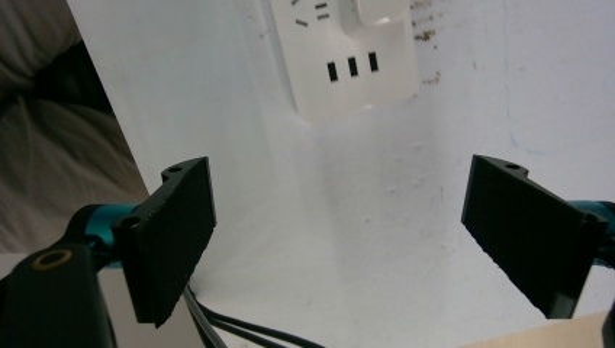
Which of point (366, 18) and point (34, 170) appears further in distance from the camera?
point (34, 170)

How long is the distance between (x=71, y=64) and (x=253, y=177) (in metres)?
0.364

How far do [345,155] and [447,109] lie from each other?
0.089 metres

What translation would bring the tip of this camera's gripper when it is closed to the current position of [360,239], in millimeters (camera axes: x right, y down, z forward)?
(39, 50, 170)

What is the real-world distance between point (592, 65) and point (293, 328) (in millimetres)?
343

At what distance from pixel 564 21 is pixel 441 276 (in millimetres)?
234

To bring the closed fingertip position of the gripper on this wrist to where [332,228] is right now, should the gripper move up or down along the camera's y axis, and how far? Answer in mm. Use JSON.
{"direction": "down", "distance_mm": 39}

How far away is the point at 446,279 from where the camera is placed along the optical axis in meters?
0.302

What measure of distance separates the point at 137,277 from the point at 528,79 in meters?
0.298

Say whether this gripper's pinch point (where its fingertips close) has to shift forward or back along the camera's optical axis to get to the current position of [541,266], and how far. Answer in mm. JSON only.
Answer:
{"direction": "back", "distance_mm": 35}

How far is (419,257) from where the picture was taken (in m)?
0.293

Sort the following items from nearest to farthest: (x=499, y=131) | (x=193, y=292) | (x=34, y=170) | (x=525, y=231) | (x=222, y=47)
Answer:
(x=525, y=231) → (x=222, y=47) → (x=499, y=131) → (x=193, y=292) → (x=34, y=170)

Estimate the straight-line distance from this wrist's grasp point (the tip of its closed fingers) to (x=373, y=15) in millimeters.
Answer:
145

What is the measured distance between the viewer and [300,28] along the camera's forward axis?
200 mm

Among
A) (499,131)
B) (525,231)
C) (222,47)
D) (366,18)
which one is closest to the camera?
(525,231)

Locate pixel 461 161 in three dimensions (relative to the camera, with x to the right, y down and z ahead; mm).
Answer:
(132, -11, 267)

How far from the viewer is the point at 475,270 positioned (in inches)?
11.90

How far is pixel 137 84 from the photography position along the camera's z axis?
0.752 feet

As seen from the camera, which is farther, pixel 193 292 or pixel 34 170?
pixel 34 170

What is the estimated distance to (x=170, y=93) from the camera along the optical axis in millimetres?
233

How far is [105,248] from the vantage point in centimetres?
7.1

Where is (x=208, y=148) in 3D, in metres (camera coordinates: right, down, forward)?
(-0.077, -0.020, 0.248)

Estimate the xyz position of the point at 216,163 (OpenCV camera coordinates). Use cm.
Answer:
(-7.2, -0.9, 25.1)

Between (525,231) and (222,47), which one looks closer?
(525,231)

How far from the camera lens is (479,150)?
265 mm

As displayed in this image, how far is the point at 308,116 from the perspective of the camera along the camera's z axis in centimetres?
21.7

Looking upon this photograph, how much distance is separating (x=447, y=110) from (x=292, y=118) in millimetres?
125
